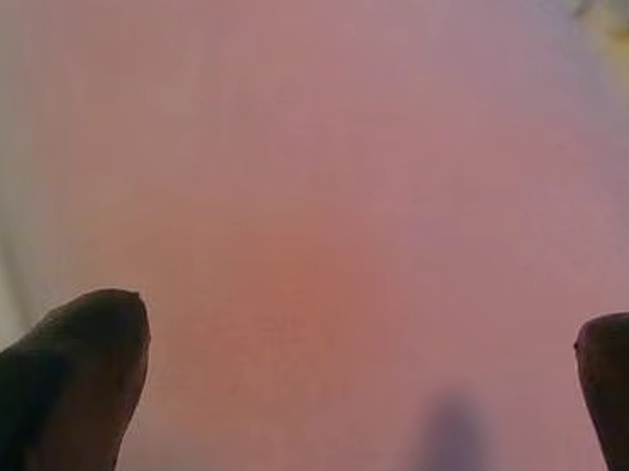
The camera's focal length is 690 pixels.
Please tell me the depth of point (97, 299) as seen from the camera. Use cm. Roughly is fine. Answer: 10cm.
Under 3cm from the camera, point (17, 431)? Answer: No.
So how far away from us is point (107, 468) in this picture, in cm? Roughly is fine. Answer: 9cm.
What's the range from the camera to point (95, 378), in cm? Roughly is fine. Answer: 8cm.
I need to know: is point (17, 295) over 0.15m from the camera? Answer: Yes.
